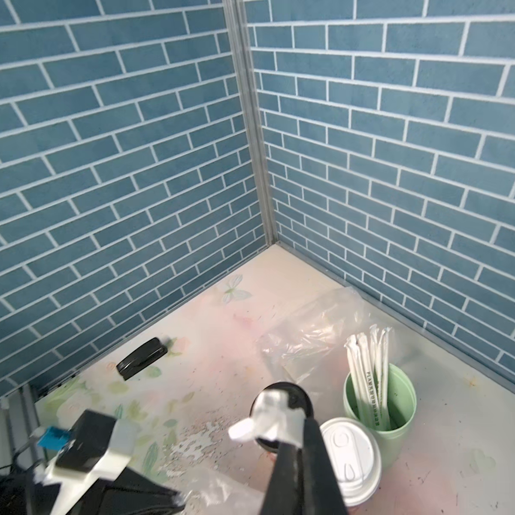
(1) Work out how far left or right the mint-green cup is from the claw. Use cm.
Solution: Right 12.8 cm
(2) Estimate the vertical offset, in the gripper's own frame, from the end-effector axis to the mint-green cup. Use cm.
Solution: Down 28.8 cm
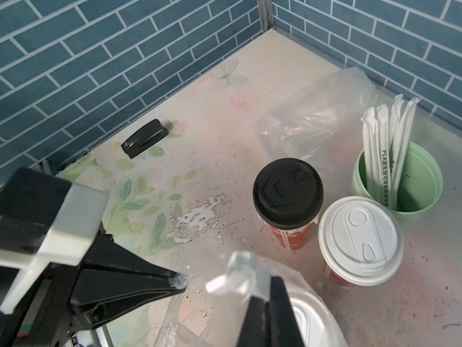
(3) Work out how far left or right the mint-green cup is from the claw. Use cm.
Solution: Right 23.3 cm
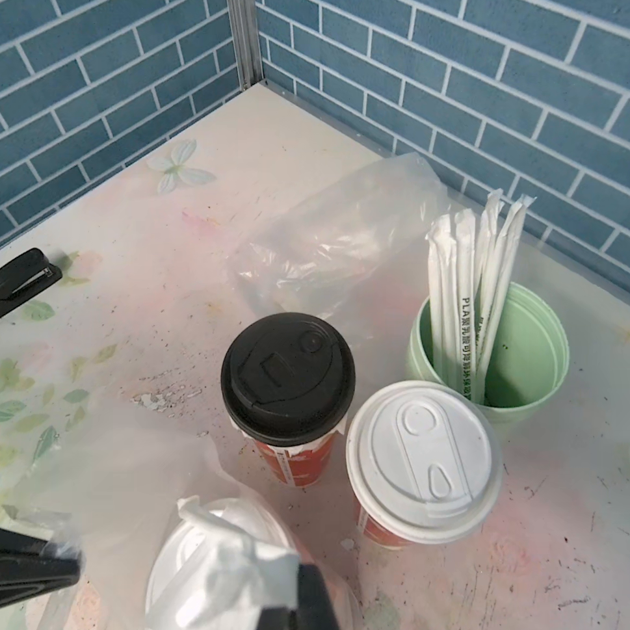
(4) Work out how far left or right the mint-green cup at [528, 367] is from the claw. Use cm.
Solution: Right 19.9 cm
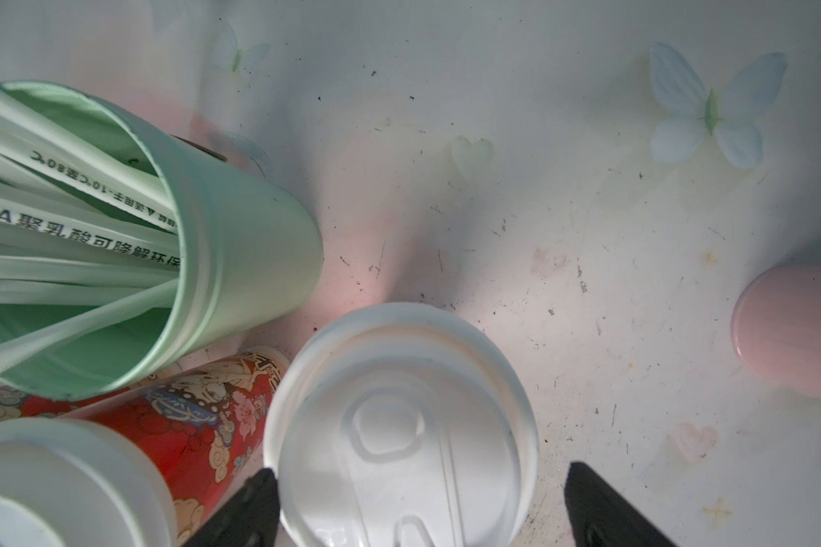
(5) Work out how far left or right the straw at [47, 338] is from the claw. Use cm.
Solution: Left 14.6 cm
